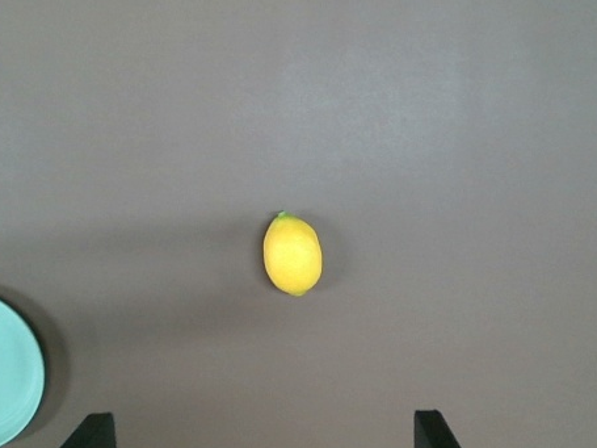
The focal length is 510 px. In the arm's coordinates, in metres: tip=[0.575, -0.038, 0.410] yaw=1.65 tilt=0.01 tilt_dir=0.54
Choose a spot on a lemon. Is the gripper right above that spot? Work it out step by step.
Lemon: pixel (291, 245)
Spot straight below the gripper: (284, 247)
Error right in the image ≈ 0.008 m
Error up in the image ≈ 0.002 m
Image right, in the arm's axes = (cos(yaw), sin(yaw)) = (cos(1.65), sin(1.65)) = (-0.079, 0.997)
Image up, in the arm's axes = (-sin(yaw), cos(yaw)) = (-0.997, -0.079)
Move = error right * image right + error up * image up = 0.008 * (-0.079, 0.997) + 0.002 * (-0.997, -0.079) = (-0.003, 0.008) m
New position = tip + move = (0.575, -0.038) + (-0.003, 0.008) = (0.572, -0.030) m
Length of the move = sqrt((-0.003)^2 + 0.008^2) = 0.009 m
Lined up (within 0.02 m)? 0.009 < 0.02, so yes
